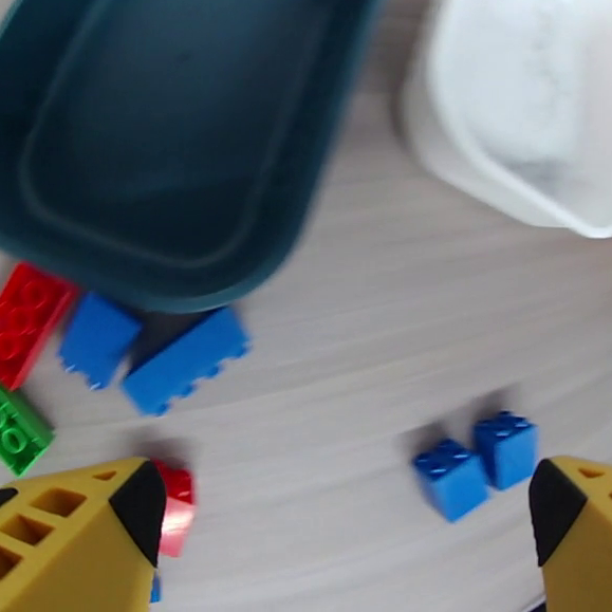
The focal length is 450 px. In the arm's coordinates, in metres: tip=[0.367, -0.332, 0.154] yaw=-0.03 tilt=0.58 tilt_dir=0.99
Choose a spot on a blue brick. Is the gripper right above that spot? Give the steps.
Blue brick: at (449, 473)
Where the gripper would land: (245, 379)
Error right in the picture ≈ 0.108 m
Error up in the picture ≈ -0.058 m
Picture right, in the arm's axes = (cos(yaw), sin(yaw)) = (cos(-0.03), sin(-0.03)) = (1.000, -0.030)
Picture up, in the arm's axes = (-sin(yaw), cos(yaw)) = (0.030, 1.000)
Move = error right × picture right + error up × picture up = 0.108 × (1.000, -0.030) + (-0.058) × (0.030, 1.000) = (0.106, -0.061) m
New position = tip + move = (0.367, -0.332) + (0.106, -0.061) = (0.473, -0.393) m
Length of the move = √(0.106² + (-0.061)²) = 0.122 m
Lined up (within 0.02 m)? 0.122 ≥ 0.02, so no
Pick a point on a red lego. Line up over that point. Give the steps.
Red lego: at (33, 302)
Where the gripper would land: (245, 379)
Error right in the picture ≈ -0.110 m
Error up in the picture ≈ 0.040 m
Picture right, in the arm's axes = (cos(yaw), sin(yaw)) = (cos(-0.03), sin(-0.03)) = (1.000, -0.030)
Picture up, in the arm's axes = (-sin(yaw), cos(yaw)) = (0.030, 1.000)
Move = error right × picture right + error up × picture up = -0.110 × (1.000, -0.030) + 0.040 × (0.030, 1.000) = (-0.109, 0.043) m
New position = tip + move = (0.367, -0.332) + (-0.109, 0.043) = (0.258, -0.289) m
Length of the move = √((-0.109)² + 0.043²) = 0.117 m
Already lined up (within 0.02 m)? 0.117 ≥ 0.02, so no
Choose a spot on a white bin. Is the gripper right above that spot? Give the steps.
White bin: at (525, 108)
Where the gripper would land: (245, 379)
Error right in the picture ≈ 0.192 m
Error up in the picture ≈ 0.176 m
Picture right, in the arm's axes = (cos(yaw), sin(yaw)) = (cos(-0.03), sin(-0.03)) = (1.000, -0.030)
Picture up, in the arm's axes = (-sin(yaw), cos(yaw)) = (0.030, 1.000)
Move = error right × picture right + error up × picture up = 0.192 × (1.000, -0.030) + 0.176 × (0.030, 1.000) = (0.197, 0.170) m
New position = tip + move = (0.367, -0.332) + (0.197, 0.170) = (0.564, -0.162) m
Length of the move = √(0.197² + 0.170²) = 0.260 m
Lined up (within 0.02 m)? 0.260 ≥ 0.02, so no
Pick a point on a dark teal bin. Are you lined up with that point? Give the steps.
Dark teal bin: at (150, 115)
Where the gripper would land: (245, 379)
Error right in the picture ≈ -0.054 m
Error up in the picture ≈ 0.136 m
Picture right, in the arm's axes = (cos(yaw), sin(yaw)) = (cos(-0.03), sin(-0.03)) = (1.000, -0.030)
Picture up, in the arm's axes = (-sin(yaw), cos(yaw)) = (0.030, 1.000)
Move = error right × picture right + error up × picture up = -0.054 × (1.000, -0.030) + 0.136 × (0.030, 1.000) = (-0.050, 0.138) m
New position = tip + move = (0.367, -0.332) + (-0.050, 0.138) = (0.317, -0.194) m
Length of the move = √((-0.050)² + 0.138²) = 0.147 m
Lined up (within 0.02 m)? 0.147 ≥ 0.02, so no
